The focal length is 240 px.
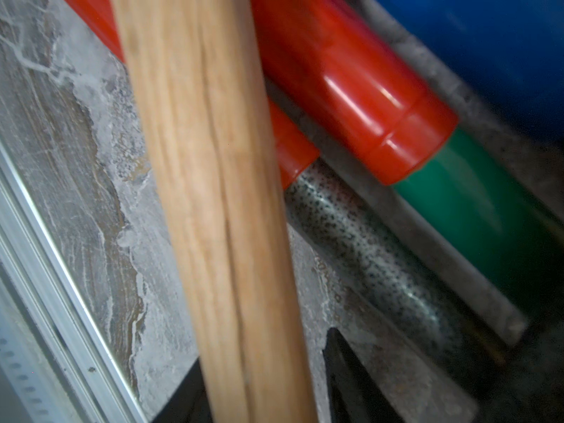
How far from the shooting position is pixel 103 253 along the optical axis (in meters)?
0.13

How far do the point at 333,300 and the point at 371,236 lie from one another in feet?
0.15

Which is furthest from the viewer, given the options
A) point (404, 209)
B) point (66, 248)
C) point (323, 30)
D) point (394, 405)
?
point (66, 248)

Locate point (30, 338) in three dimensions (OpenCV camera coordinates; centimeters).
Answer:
(-19.0, 9.0, 17.6)

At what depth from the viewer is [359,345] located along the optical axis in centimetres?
10.6

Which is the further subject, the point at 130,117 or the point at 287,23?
the point at 130,117

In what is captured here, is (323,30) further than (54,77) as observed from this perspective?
No

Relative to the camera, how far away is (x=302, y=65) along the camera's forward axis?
0.06 meters

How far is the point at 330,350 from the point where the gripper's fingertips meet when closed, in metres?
0.02

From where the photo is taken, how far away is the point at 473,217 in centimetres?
6.0

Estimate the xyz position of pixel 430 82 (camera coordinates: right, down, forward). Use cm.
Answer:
(4.8, -3.9, 7.6)

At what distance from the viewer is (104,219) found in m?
0.13

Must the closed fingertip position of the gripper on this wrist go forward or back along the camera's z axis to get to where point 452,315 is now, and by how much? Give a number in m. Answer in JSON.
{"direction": "back", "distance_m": 0.029}

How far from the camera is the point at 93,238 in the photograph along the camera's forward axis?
0.437 ft

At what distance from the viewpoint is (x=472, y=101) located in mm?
75

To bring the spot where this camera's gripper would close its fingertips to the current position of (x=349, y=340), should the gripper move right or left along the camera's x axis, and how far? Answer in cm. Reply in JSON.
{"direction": "right", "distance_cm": 3.1}

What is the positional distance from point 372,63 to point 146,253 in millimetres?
128

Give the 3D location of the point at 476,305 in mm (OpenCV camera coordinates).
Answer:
(73, 32, 90)

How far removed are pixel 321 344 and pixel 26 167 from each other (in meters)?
0.19

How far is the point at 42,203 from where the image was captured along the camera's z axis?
13.7 centimetres

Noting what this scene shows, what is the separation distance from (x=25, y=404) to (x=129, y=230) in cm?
22.1

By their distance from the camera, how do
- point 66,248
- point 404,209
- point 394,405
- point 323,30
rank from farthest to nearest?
point 66,248 → point 394,405 → point 404,209 → point 323,30

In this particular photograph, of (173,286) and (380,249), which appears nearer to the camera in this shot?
(380,249)

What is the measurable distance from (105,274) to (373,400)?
0.489 ft

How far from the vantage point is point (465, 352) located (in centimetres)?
6.6

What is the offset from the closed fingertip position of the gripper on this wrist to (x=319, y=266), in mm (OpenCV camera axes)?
(17, -28, 6)

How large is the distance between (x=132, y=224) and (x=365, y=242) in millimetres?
116
